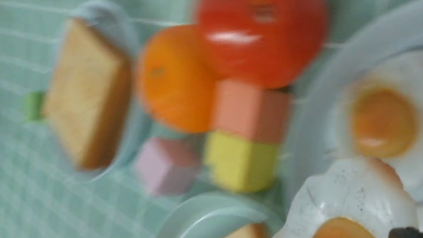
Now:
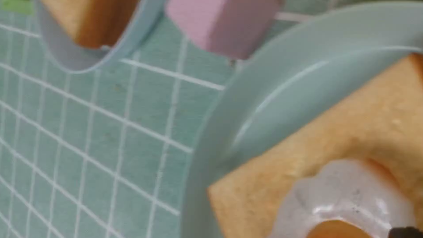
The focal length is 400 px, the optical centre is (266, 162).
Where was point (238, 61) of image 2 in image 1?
[177, 198]
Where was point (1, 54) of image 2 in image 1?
[18, 142]
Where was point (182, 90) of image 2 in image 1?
[146, 205]
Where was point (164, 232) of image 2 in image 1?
out of view
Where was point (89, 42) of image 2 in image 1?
[88, 168]
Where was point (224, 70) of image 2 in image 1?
[171, 199]
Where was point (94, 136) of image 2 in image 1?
[87, 220]
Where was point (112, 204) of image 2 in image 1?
out of view
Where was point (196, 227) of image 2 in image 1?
out of view
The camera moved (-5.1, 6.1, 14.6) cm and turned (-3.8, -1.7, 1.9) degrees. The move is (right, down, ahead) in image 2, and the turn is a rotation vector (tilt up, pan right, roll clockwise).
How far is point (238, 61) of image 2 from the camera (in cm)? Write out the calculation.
Match in image 1: (177, 198)
Lens distortion: small
With the camera's turn undone = (177, 198) rotated by (3.8, 1.7, -1.9) degrees = (190, 174)
Shift in y = 174 - 61 = 113 px
Pixels from centre = 174 - 162 = 12 px
Depth = (focal length * move down - pixels from centre * move ahead) / shift = (400 * 6.1 - 12 * 14.6) / 113 = (2440 - 175.2) / 113 = 2264.8 / 113 = 20.0 cm
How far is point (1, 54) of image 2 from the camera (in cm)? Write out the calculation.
Match in image 1: (18, 142)
Lens distortion: small
With the camera's turn undone = (18, 142) rotated by (3.8, 1.7, -1.9) degrees = (32, 124)
Shift in y = 124 - 54 = 70 px
Pixels from centre = 124 - 162 = -38 px
Depth = (focal length * move down - pixels from centre * move ahead) / shift = (400 * 6.1 - (-38) * 14.6) / 70 = (2440 - (-554.8)) / 70 = 2994.8 / 70 = 42.8 cm
